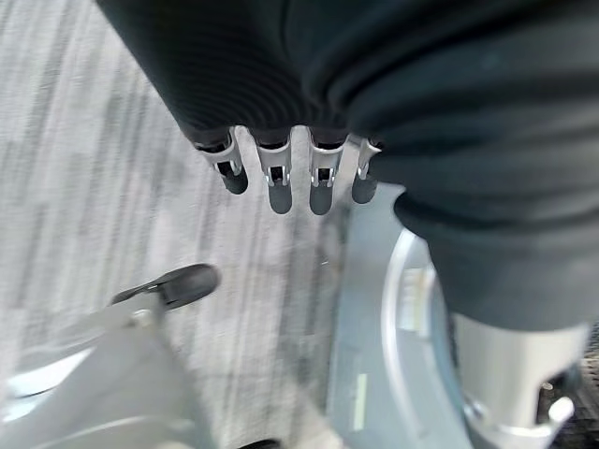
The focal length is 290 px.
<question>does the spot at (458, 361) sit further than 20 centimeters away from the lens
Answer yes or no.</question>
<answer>No</answer>
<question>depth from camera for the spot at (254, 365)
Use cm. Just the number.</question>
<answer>55.8</answer>
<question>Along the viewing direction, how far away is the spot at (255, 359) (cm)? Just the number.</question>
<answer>56.0</answer>
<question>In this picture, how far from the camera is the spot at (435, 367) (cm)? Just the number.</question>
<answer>37.9</answer>
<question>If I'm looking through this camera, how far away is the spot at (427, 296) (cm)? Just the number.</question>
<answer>41.3</answer>
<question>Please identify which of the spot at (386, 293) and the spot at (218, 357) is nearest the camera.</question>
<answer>spot at (386, 293)</answer>
